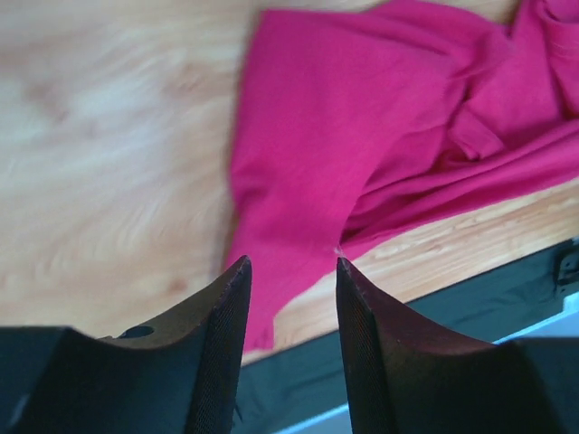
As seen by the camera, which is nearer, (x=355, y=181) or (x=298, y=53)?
(x=298, y=53)

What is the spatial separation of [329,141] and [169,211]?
0.445 feet

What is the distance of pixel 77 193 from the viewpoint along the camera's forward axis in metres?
0.253

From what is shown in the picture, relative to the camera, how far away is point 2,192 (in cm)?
24.0

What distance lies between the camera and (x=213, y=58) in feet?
0.790

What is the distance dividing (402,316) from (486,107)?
26.7 centimetres

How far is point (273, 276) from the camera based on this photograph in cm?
28.8

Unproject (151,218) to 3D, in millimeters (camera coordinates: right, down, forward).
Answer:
(-113, -1, 275)

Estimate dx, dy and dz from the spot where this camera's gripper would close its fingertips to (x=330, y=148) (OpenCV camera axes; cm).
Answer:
(2.8, -7.5, 12.2)

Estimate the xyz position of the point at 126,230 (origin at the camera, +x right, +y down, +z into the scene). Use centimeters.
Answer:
(-13.2, 0.8, 27.3)

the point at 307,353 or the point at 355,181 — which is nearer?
the point at 355,181

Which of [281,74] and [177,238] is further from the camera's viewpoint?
[177,238]

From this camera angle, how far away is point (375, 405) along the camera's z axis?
0.076m

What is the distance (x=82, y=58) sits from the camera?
0.725ft

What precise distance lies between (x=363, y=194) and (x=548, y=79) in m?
0.180

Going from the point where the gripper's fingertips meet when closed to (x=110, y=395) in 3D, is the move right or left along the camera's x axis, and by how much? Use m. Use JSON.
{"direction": "left", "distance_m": 0.021}

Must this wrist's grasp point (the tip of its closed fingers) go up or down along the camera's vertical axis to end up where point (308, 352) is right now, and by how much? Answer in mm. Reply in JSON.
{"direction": "down", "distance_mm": 122}

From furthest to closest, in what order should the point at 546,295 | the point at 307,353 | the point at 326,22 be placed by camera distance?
1. the point at 546,295
2. the point at 307,353
3. the point at 326,22

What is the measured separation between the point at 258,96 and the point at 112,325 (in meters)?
0.231

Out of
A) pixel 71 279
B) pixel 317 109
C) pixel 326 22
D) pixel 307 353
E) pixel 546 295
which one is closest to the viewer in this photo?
pixel 326 22

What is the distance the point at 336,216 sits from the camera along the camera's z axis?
0.297m

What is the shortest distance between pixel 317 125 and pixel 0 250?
0.820 ft

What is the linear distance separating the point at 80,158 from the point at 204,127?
0.089 metres

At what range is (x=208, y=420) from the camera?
77mm

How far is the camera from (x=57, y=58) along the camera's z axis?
218 millimetres

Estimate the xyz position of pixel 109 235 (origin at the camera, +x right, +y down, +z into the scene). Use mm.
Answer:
(-144, 12, 272)

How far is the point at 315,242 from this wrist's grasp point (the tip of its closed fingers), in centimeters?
14.1
